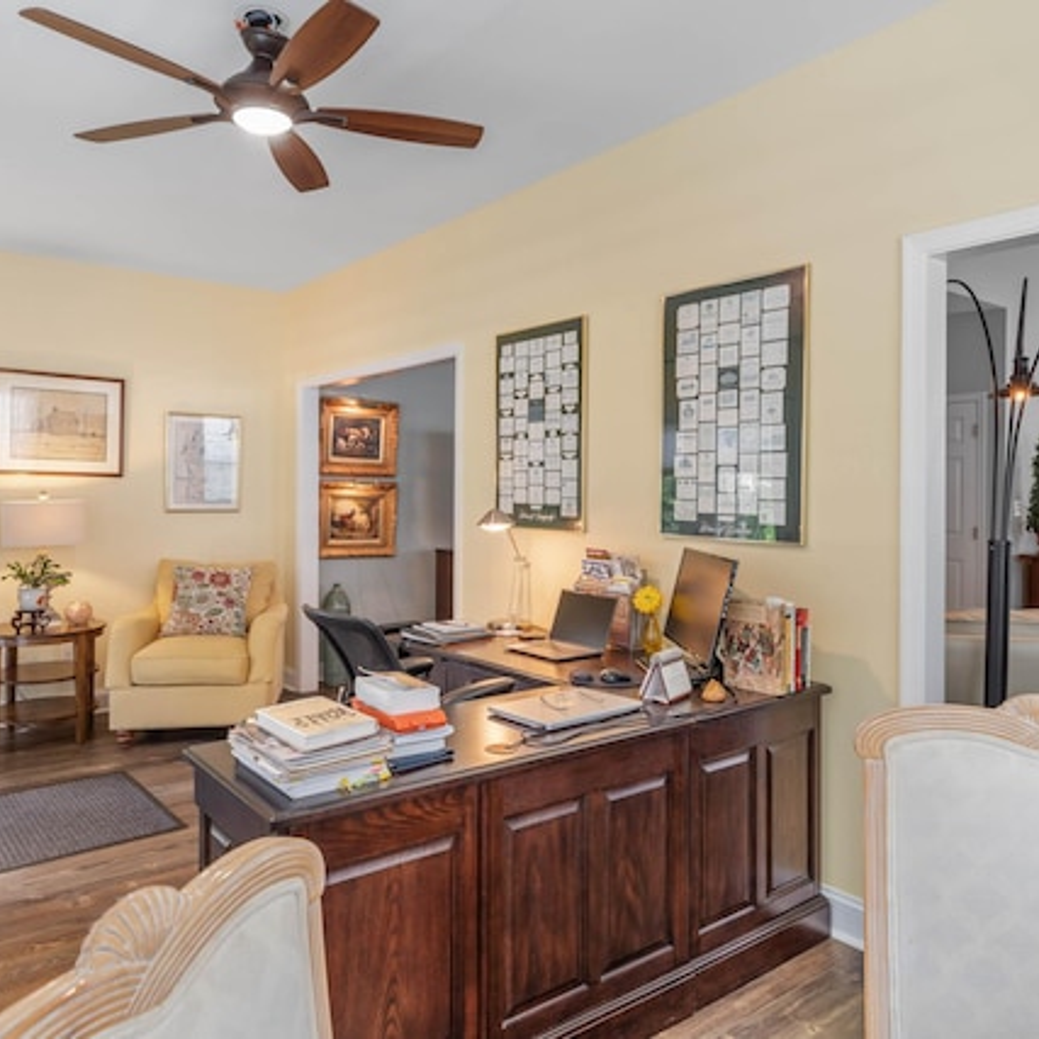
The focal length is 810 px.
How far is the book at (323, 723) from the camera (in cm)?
172.5
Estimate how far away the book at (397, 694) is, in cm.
188.6
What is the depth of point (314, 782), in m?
1.666
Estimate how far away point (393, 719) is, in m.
1.832
